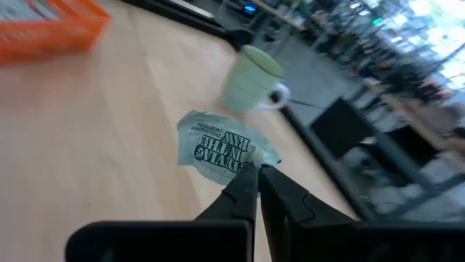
Input: To end up at the green cup, does the packet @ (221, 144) have to move farther from the camera or closer to it?
Output: Farther
Input: With fingers that open to 280 millimetres, is the green cup narrow enough for the gripper to close around it?
Output: Yes
Input: In the image, to move the green cup to the packet, is the direction down or up?
Output: Down
